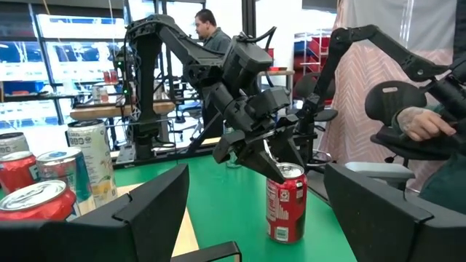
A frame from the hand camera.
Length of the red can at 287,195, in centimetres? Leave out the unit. 13.3
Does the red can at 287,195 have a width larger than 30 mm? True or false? True.
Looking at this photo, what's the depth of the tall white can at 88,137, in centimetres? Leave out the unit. 39.0
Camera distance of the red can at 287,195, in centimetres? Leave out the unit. 37.0
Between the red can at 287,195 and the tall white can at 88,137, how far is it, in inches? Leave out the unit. 13.3
